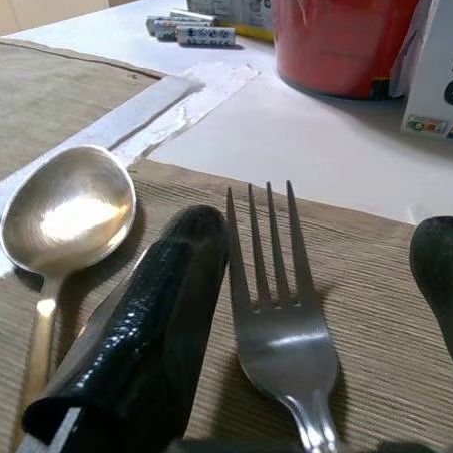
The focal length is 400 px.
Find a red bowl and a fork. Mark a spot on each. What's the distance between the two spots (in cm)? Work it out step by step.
Red bowl: pixel (343, 28), depth ≈ 22.1 cm
Fork: pixel (278, 322), depth ≈ 11.4 cm
Offset across the image ≈ 13.5 cm
Depth offset = 22.1 − 11.4 = 10.7 cm
Total distance = √(offset across the image² + depth offset²) = √(13.5² + 10.7²) = 17.2 cm
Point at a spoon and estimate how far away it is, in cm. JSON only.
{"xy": [68, 207], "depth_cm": 14.2}
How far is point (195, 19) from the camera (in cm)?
33.7
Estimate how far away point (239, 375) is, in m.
0.102
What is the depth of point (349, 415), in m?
0.096
